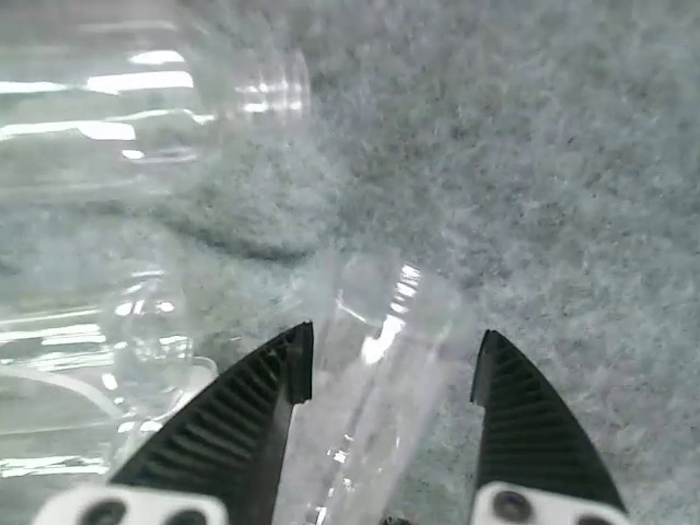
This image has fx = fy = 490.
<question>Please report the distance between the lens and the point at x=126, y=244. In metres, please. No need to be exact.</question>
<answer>0.15m</answer>
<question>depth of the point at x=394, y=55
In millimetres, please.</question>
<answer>127mm</answer>
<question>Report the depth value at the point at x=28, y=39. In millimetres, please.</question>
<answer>126mm</answer>
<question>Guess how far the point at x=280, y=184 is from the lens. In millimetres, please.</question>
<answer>141mm</answer>
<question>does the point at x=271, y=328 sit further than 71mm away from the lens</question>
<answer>yep</answer>
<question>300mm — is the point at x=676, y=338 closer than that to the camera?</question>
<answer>yep</answer>
